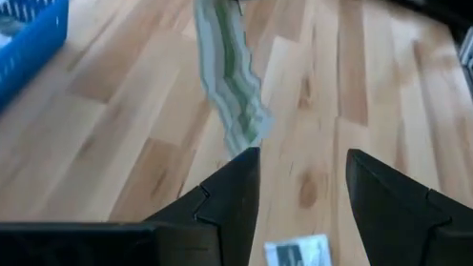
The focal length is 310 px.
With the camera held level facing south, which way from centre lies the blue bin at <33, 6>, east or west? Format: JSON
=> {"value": "east"}
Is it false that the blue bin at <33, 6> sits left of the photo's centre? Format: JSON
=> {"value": "no"}
